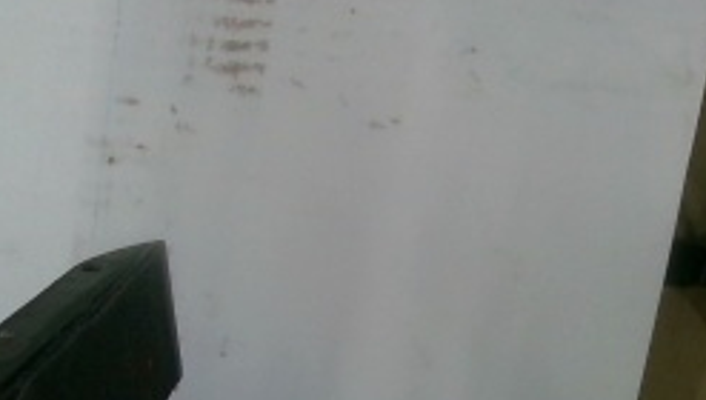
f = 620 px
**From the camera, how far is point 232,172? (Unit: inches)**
12.7 in

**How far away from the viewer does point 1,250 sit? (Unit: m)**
0.331 m

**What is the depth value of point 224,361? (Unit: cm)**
32.8 cm

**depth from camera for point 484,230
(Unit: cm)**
31.8 cm

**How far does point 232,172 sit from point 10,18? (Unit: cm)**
13.6 cm

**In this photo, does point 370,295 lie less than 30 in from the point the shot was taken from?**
Yes

